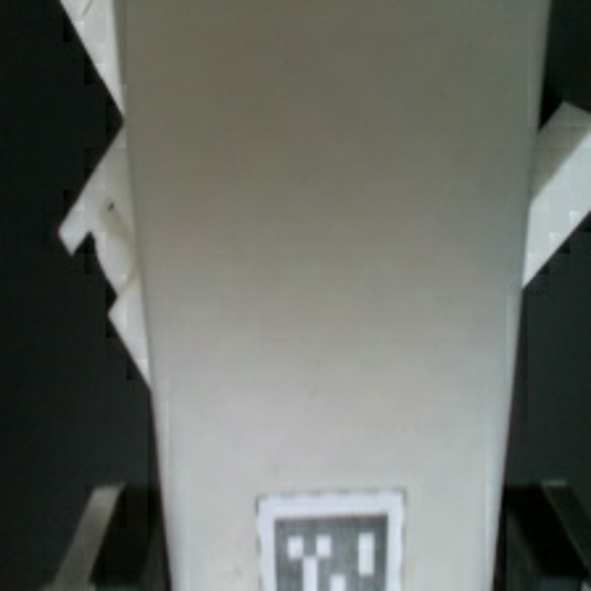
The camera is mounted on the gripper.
Query: Estimate how far from the lens the point at x=62, y=130 is.
Result: 21.5 centimeters
Query: Determine whether the point at x=151, y=447 is positioned at a distance of less than 50 centimeters from the camera.
Result: Yes
Query: Give me the range from the camera to the point at x=43, y=373.
Result: 24.4 centimeters
